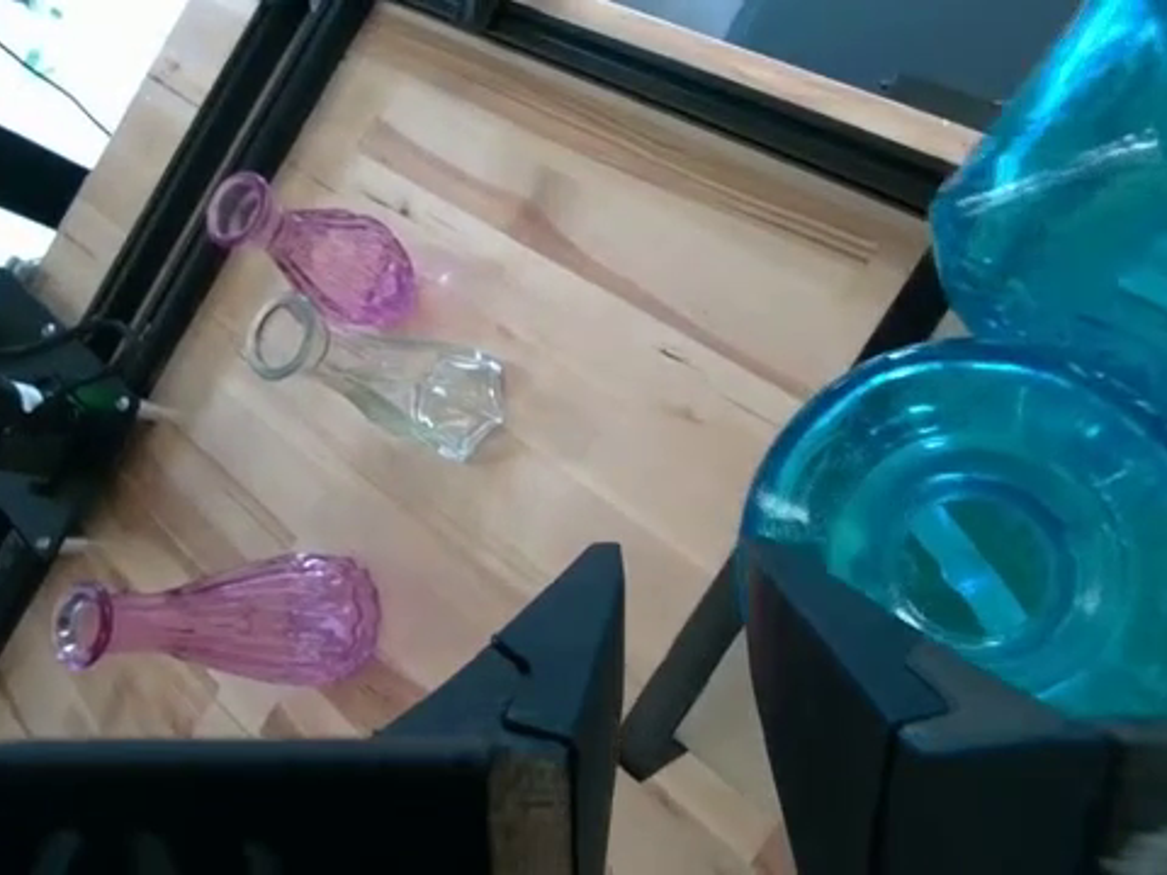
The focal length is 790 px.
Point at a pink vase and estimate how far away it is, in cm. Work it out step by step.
Position in the image: (271, 621)
Edge pixels: (57, 619), (378, 619)
Size in pixels = 378 − 57 = 321 px
True size ≈ 14.7 cm
Distance from the camera = focal length × true size / size in pixels = 790 × 14.7 / 321 = 36.2 cm
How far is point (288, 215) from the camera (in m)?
0.38
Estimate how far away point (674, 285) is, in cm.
39.0
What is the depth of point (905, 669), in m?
0.07
